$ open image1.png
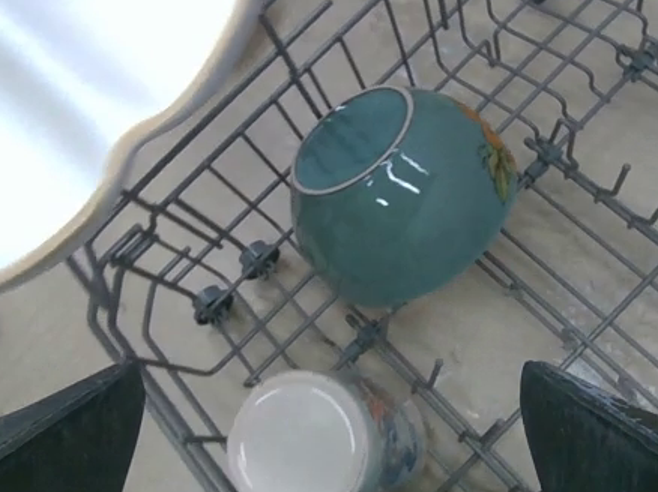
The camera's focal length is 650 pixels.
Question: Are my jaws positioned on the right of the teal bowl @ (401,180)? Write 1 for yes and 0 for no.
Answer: 0

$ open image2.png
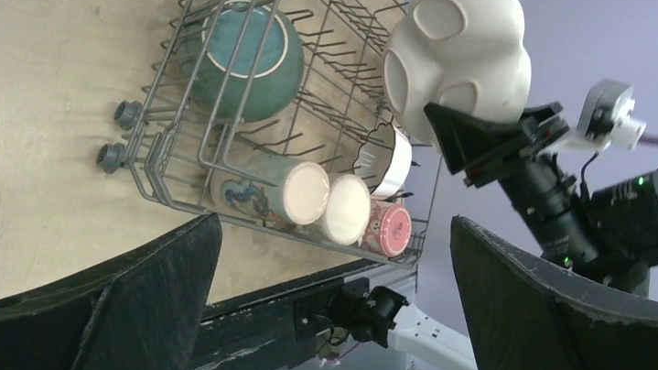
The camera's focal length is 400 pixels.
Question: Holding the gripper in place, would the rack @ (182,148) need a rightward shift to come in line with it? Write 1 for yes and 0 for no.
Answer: 1

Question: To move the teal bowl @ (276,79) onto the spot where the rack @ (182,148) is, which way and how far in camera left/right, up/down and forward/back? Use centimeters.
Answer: 13 to the left, 8 down and 6 forward

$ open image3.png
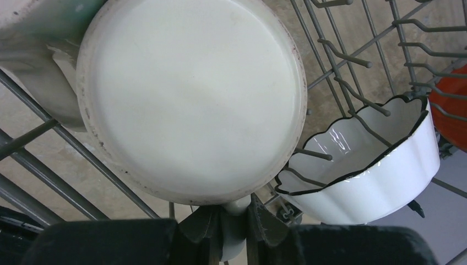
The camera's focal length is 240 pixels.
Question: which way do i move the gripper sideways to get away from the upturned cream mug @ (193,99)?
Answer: right

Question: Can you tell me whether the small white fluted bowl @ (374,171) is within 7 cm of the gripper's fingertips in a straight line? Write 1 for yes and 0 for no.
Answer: 0

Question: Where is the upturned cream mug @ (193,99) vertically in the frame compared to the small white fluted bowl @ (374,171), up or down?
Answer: up

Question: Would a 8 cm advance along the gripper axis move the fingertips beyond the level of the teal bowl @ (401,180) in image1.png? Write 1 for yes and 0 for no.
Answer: 0

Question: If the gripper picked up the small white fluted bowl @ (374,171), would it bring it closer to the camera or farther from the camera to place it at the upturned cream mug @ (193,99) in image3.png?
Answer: closer

